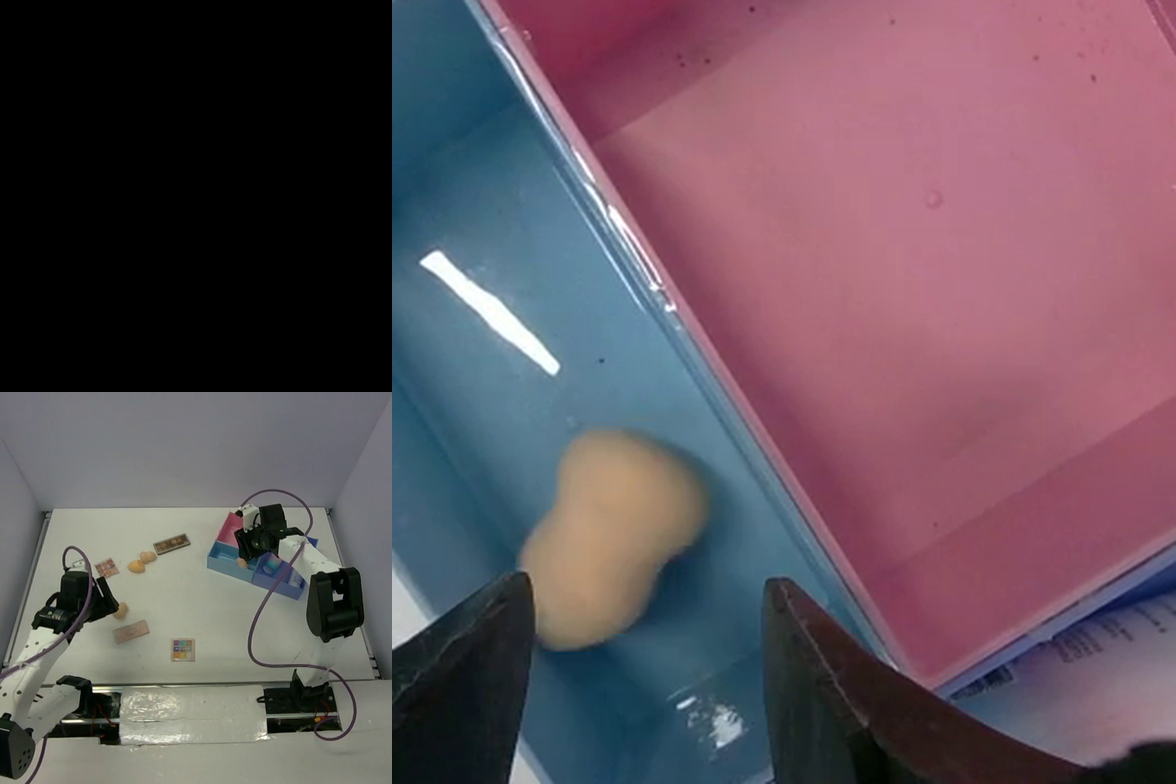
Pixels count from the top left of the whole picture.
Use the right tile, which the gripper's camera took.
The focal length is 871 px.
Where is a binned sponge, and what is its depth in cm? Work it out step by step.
Pixel: (615, 541)
Edge pixels: (555, 650), (657, 442)
Apparent size = sqrt((657 - 555)^2 + (650 - 442)^2) = 232 px
Actual size: about 5.7 cm
Distance = focal length * actual size / apparent size = 871 * 5.7 / 232 = 21.4 cm
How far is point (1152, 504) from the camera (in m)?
0.183
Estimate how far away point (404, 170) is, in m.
0.218
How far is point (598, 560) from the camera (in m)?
0.201
